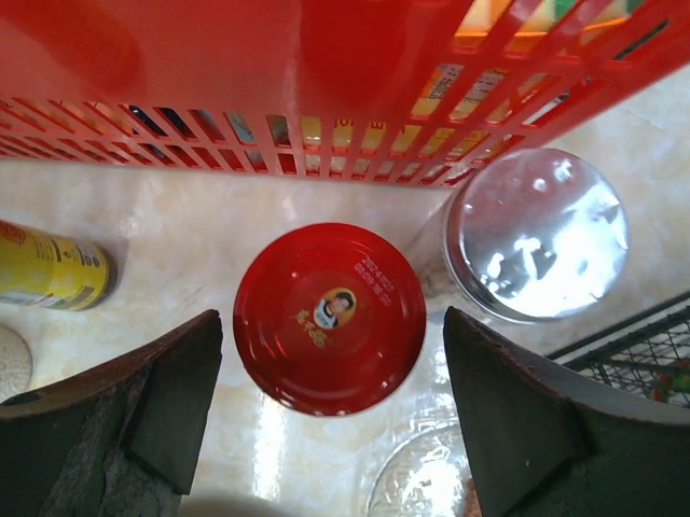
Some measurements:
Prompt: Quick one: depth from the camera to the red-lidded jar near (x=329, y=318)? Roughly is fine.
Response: around 0.14 m

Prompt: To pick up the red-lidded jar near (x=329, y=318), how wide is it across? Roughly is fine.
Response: around 0.06 m

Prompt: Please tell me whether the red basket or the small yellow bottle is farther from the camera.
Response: the small yellow bottle

